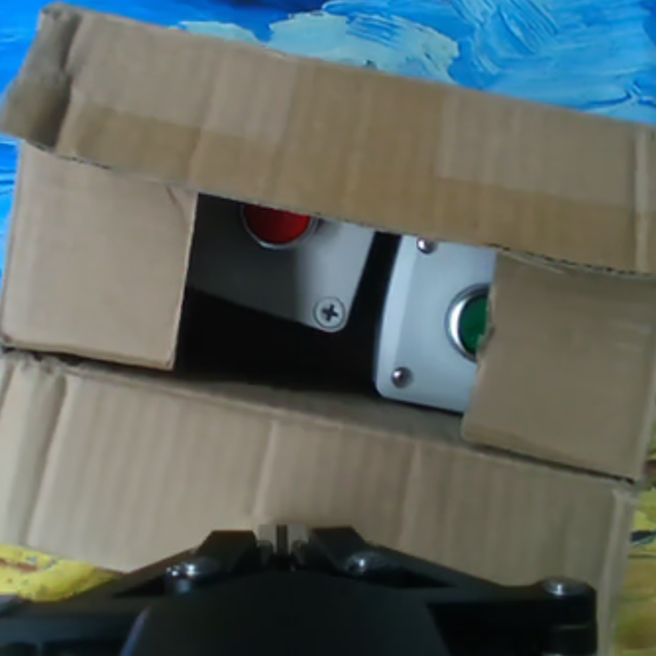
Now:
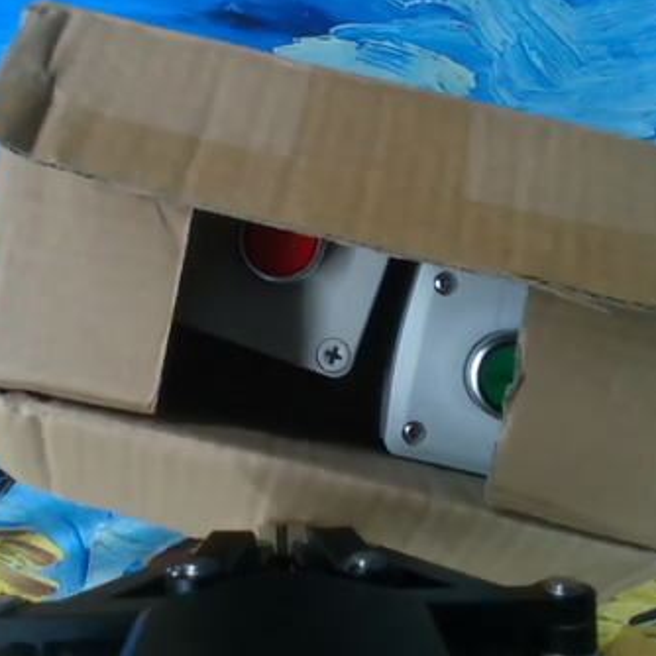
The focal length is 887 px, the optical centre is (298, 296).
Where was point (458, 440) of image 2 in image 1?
[441, 383]
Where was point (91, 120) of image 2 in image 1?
[105, 116]
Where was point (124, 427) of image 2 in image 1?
[145, 384]
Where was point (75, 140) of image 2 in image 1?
[92, 135]
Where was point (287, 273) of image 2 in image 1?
[285, 241]
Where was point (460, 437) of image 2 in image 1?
[443, 379]
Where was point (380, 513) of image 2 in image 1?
[372, 454]
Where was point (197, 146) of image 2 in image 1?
[199, 136]
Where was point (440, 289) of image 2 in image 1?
[424, 249]
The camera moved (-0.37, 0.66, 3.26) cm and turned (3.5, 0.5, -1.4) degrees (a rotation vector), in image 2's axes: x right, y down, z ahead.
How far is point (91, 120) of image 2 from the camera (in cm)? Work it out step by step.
In image 1: (105, 116)
Lens distortion: small
Corrected for the turn = (105, 116) rotated by (-3.5, -0.5, 1.4) degrees = (103, 167)
Parallax in y = 167 - 120 = 47 px
Pixels from centre = 167 - 296 = -129 px
Depth = (focal length · move down - pixels from centre · move ahead) / parallax = (887 · 0.66 - (-129) · 3.26) / 47 = (585.42 - (-420.54)) / 47 = 1005.96 / 47 = 21.4 cm
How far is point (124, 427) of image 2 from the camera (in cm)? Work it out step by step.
In image 1: (145, 384)
Lens distortion: small
Corrected for the turn = (145, 384) rotated by (-3.5, -0.5, 1.4) degrees = (133, 435)
Parallax in x = 133 - 124 = 9 px, too small to triangulate
Estimated depth ≈ 23.9 cm
